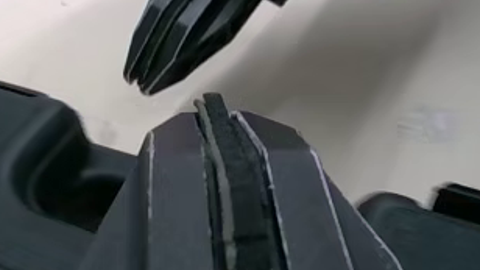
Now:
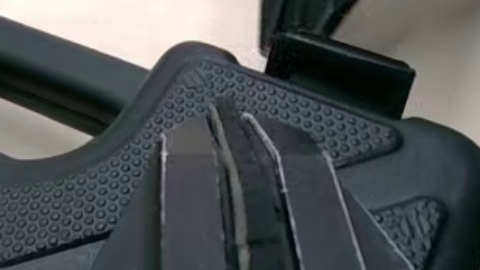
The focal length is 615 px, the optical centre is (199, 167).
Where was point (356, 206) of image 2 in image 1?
on the gripper
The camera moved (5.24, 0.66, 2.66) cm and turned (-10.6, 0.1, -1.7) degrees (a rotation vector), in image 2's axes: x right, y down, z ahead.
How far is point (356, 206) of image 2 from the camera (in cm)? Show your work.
Same point in image 1: it moves with the camera, so can't triangulate
Depth by eye ≈ 7.2 cm
